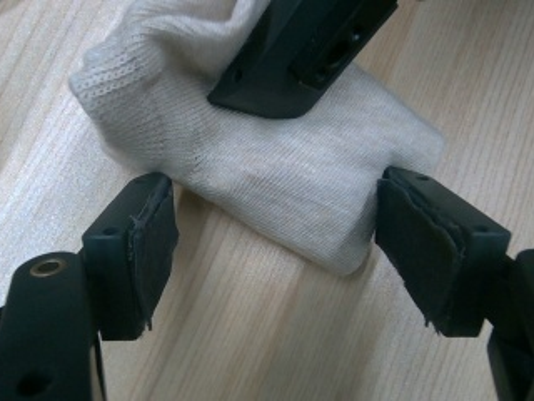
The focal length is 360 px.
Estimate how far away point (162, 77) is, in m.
0.075
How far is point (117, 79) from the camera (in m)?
0.069
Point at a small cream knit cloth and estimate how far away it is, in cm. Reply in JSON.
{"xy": [289, 176], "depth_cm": 8.8}
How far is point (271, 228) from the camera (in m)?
0.093
